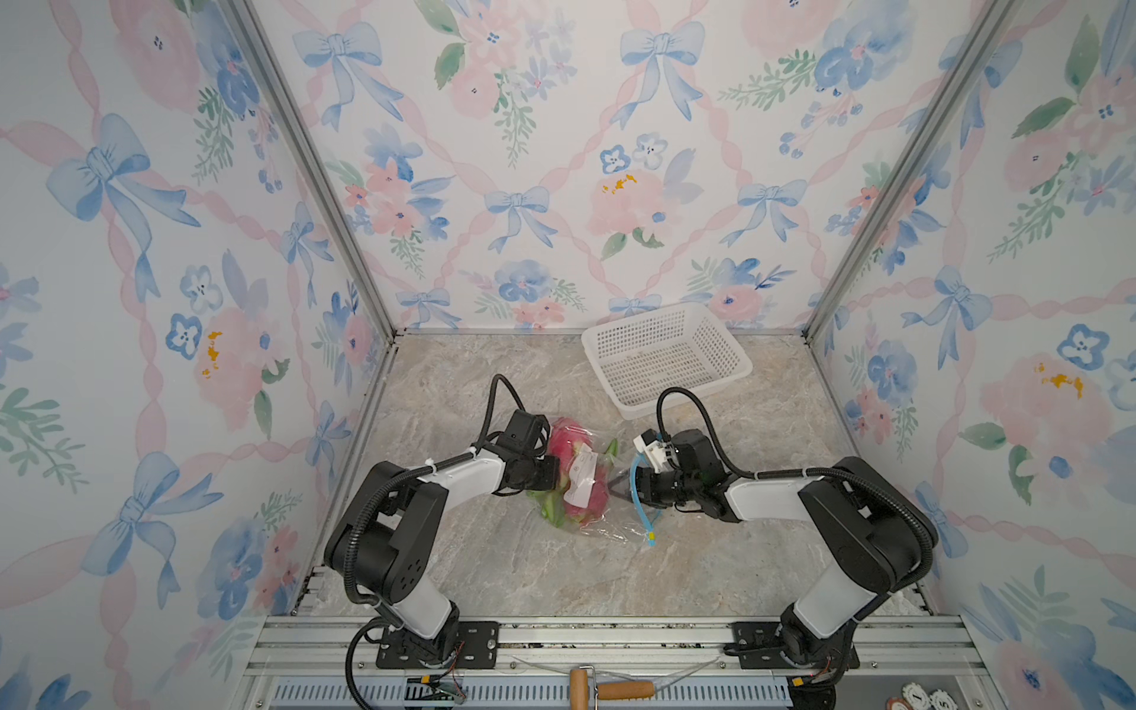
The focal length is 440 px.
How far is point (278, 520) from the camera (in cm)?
80.6
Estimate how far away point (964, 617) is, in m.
0.779
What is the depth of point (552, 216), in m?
1.005
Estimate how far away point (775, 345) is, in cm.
120.7
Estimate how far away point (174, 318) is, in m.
0.580
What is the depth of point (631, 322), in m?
1.119
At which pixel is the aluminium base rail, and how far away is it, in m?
(500, 665), 0.744 m
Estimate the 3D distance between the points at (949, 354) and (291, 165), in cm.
128.9
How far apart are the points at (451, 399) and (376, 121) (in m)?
0.597
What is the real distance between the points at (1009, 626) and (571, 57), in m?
1.182
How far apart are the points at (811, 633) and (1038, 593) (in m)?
0.345
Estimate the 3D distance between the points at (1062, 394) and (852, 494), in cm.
35.9
